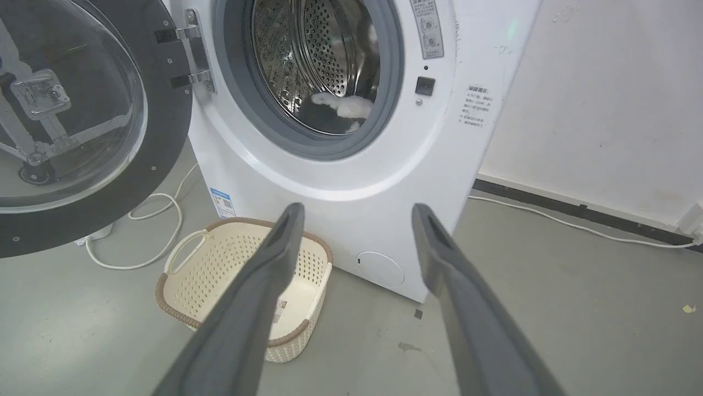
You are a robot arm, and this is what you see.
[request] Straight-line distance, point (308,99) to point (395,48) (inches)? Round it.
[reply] 13 inches or so.
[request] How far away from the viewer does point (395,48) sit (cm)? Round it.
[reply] Roughly 34 centimetres.
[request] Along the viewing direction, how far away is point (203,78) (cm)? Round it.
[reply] Maybe 50 centimetres.
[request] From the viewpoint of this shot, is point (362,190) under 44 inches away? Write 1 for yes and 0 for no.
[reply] 1
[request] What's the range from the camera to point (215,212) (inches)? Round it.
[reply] Around 33 inches.
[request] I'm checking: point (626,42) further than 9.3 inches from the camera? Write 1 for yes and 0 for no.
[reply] 1
